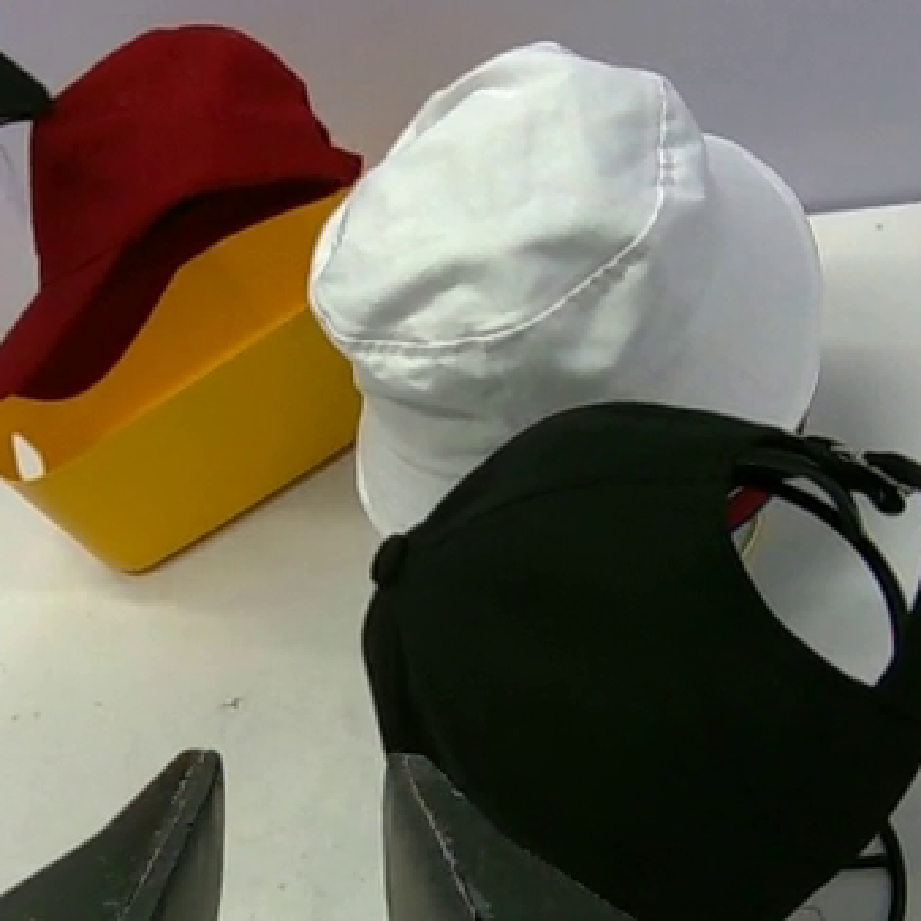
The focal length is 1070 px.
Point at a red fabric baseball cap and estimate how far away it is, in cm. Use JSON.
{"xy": [186, 139], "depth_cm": 52.8}
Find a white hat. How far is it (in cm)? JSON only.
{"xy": [555, 248], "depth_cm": 38.5}
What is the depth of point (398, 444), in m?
0.483
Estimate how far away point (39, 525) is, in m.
0.858
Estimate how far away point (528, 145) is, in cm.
39.5
